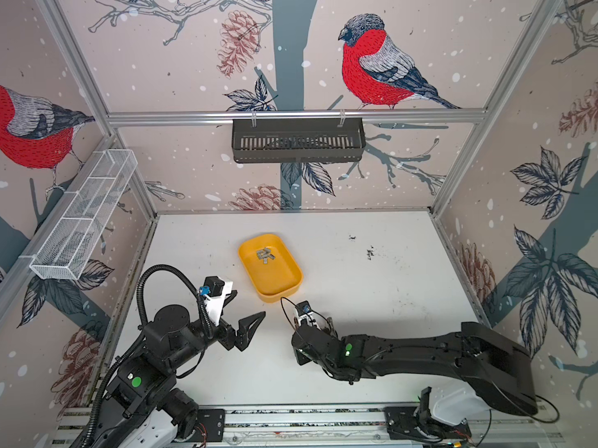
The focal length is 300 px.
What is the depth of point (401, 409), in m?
0.763
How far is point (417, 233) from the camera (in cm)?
116.7
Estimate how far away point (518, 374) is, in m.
0.459
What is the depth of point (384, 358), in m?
0.548
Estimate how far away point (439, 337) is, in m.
0.506
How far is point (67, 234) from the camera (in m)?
0.742
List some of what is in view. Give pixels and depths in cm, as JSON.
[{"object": "white wire mesh shelf", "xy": [63, 254], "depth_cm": 71.1}, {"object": "staple strips pile", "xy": [265, 253], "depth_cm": 109.4}, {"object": "yellow plastic tray", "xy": [275, 276], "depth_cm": 103.5}, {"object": "black hanging wire basket", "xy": [343, 139], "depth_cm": 95.2}, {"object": "aluminium rail front", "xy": [346, 427], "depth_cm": 75.9}]
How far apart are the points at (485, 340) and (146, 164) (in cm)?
110.4
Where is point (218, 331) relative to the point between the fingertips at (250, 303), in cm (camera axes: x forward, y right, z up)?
-8.6, -5.5, -3.6
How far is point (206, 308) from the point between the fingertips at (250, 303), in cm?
12.7
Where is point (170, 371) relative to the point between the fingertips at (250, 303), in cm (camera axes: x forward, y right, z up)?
-16.1, -12.1, -8.0
